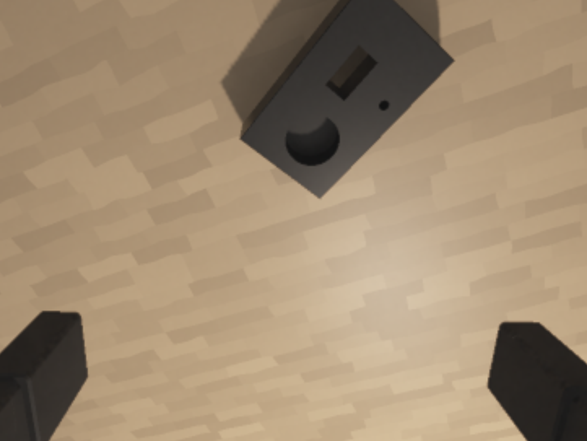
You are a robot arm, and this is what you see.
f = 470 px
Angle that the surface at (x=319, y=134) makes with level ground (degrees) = 0
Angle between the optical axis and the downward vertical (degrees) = 31
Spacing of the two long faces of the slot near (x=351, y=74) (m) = 0.011
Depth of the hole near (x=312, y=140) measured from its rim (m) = 0.012
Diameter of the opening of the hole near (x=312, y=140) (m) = 0.025
